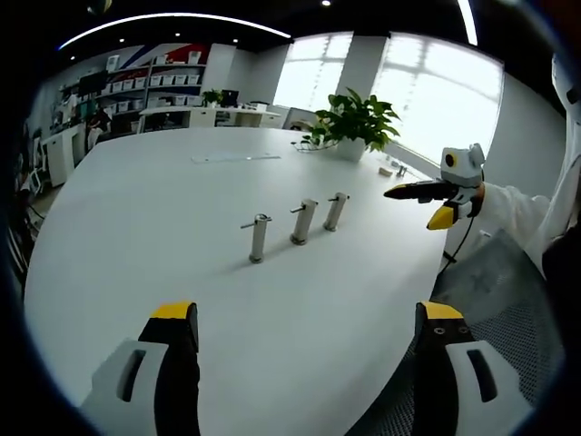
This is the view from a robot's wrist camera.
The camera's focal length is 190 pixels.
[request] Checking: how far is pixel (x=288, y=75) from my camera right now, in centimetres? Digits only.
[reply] 324.9
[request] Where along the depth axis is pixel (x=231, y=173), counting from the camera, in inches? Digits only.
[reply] 16.9
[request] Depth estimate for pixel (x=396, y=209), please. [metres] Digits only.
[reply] 0.514
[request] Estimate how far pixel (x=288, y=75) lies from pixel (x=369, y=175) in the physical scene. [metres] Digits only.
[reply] 3.913
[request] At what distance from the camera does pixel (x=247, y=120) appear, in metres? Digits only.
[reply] 3.160
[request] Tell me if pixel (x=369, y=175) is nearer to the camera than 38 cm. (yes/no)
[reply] no
